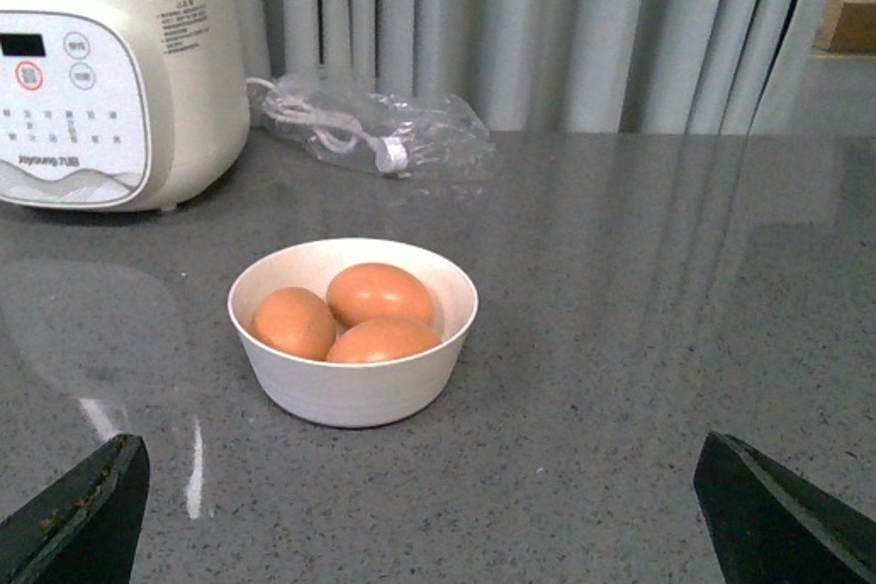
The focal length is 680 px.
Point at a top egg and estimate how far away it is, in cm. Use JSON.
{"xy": [365, 292], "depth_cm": 34.4}
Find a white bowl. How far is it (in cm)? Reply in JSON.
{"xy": [328, 394], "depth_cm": 28.8}
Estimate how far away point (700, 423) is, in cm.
31.2
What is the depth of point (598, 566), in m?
0.245
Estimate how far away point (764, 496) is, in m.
0.084
